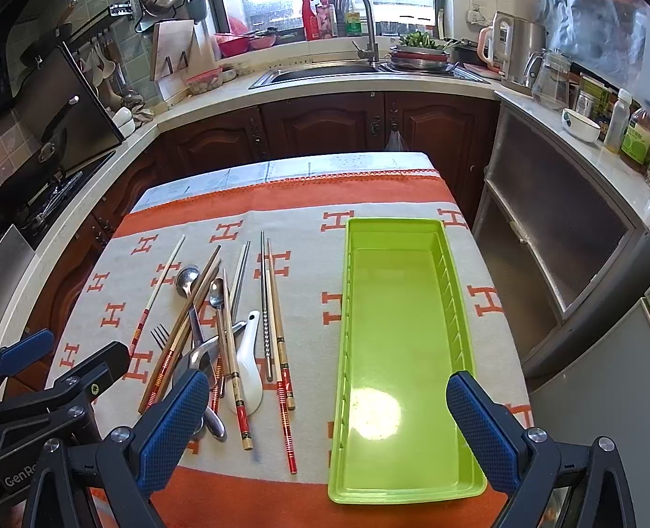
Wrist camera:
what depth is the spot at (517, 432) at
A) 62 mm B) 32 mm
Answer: A)
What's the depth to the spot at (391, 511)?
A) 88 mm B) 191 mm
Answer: B)
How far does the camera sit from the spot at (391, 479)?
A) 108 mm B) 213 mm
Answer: B)
